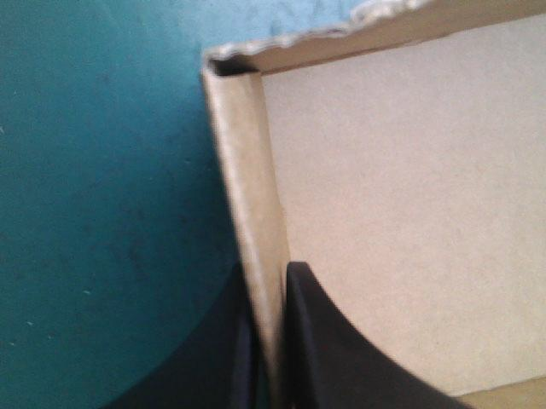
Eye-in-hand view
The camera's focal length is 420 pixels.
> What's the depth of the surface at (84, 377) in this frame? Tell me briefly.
Depth: 19.7 cm.
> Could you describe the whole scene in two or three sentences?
A beige, cardboard-like object with a raised rim along its left and top edges fills the right side of the view. It lies against a dark teal surface seen on the left. Dark gripper fingers reach in from the bottom, right by the object's left rim.
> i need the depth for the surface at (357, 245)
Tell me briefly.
Depth: 17.0 cm.
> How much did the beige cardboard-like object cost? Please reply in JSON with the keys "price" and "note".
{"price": null, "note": "The price can't be told from the photo."}
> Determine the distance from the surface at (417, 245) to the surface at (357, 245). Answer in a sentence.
That's roughly 2.4 cm.
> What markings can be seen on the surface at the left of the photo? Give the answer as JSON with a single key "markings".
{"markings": "small pale specks scattered here and there"}
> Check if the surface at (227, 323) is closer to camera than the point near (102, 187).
yes
